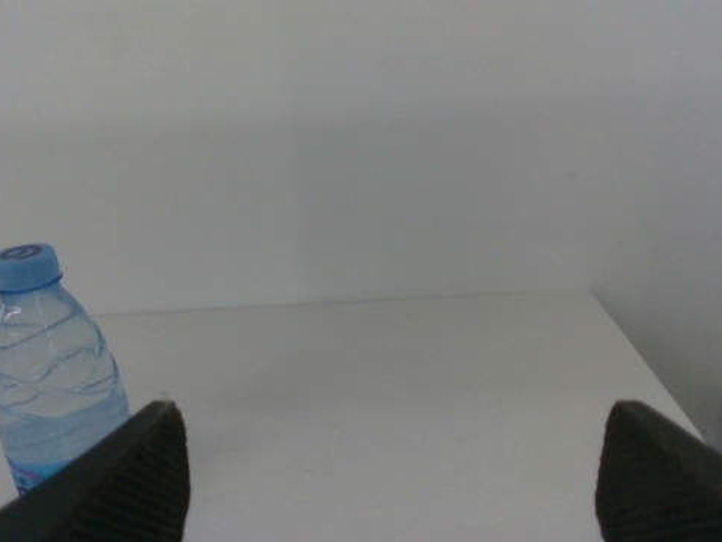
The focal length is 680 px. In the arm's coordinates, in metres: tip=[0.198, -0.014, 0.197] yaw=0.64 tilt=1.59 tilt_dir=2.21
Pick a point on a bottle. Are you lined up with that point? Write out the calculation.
Bottle: pixel (54, 377)
Spot straight below the gripper: below the picture
Error right in the picture ≈ -0.162 m
Error up in the picture ≈ 0.200 m
Picture right, in the arm's axes = (cos(yaw), sin(yaw)) = (cos(0.64), sin(0.64)) = (0.802, 0.597)
Picture up, in the arm's axes = (-sin(yaw), cos(yaw)) = (-0.597, 0.802)
Move = error right × picture right + error up × picture up = -0.162 × (0.802, 0.597) + 0.200 × (-0.597, 0.802) = (-0.249, 0.064) m
New position = tip + move = (0.198, -0.014) + (-0.249, 0.064) = (-0.051, 0.050) m
Distance to move = √((-0.249)² + 0.064²) = 0.257 m
Lined up (within 0.02 m)? 0.257 ≥ 0.02, so no
